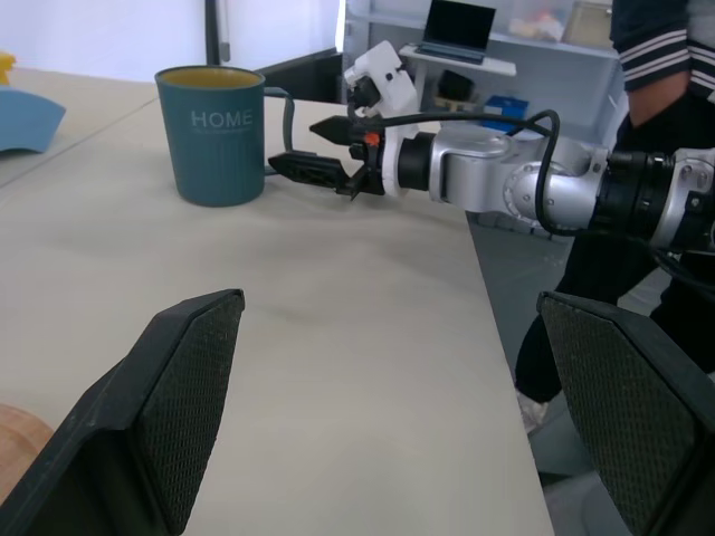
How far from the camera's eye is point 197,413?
0.246ft

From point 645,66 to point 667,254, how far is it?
254 millimetres

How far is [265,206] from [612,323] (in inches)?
13.09

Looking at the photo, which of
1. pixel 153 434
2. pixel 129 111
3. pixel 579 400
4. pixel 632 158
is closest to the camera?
pixel 153 434

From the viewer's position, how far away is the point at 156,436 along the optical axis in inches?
2.43

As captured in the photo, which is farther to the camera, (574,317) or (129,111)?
(129,111)

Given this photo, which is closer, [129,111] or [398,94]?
[398,94]

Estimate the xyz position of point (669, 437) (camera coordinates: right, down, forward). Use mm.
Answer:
(44, 24, 62)

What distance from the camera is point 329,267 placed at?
31.4 cm

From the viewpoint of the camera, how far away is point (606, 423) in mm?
76

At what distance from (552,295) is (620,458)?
3.8 cm

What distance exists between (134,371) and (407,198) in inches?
14.47

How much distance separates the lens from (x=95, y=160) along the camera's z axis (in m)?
0.425

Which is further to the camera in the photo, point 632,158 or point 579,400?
point 632,158

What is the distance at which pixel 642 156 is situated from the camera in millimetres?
299

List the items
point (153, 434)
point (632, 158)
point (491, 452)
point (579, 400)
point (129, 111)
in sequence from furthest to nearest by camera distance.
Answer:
point (129, 111)
point (632, 158)
point (491, 452)
point (579, 400)
point (153, 434)

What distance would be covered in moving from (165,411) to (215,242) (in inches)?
10.88

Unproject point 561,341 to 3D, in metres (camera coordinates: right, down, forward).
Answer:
(0.043, 0.015, 0.093)

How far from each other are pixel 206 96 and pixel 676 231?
0.336 metres

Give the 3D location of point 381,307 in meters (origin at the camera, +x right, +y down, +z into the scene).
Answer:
(0.016, 0.025, 0.286)

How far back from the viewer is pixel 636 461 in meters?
0.068

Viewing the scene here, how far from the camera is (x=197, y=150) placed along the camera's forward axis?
0.340 m

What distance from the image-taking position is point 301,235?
1.129 feet
